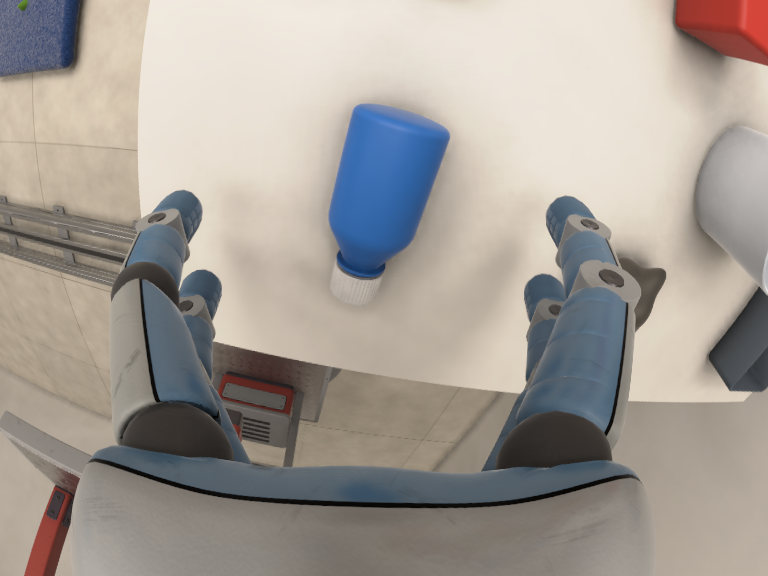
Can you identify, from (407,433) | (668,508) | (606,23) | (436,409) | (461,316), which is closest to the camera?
(606,23)

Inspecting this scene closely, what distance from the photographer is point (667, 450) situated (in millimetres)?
592

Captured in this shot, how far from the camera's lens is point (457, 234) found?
18.2cm

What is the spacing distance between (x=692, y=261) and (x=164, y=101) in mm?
347

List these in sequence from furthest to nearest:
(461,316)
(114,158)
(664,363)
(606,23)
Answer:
(114,158), (664,363), (461,316), (606,23)

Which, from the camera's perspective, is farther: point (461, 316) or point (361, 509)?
point (461, 316)

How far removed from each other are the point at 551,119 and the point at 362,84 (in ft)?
0.296

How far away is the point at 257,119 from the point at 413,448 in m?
1.889

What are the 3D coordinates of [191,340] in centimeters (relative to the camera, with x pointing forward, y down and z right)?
(6.5, 1.1, -4.0)

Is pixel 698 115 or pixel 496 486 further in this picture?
pixel 698 115

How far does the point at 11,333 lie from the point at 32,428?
2.230 m

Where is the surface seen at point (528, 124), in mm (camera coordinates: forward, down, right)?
(146, -77, 68)

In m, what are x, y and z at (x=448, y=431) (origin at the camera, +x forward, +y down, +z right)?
(1.665, 0.724, 0.325)

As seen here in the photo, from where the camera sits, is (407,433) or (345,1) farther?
(407,433)

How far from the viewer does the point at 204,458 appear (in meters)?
0.039

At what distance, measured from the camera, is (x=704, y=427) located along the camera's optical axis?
1.675ft

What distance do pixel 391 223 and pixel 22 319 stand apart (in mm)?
2309

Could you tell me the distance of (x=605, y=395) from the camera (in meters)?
0.047

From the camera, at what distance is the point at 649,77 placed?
0.404ft

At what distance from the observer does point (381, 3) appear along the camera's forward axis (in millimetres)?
114

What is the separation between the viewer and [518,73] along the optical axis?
5.17 inches

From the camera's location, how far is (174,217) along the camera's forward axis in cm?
9.8

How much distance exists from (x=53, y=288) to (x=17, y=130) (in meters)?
0.732
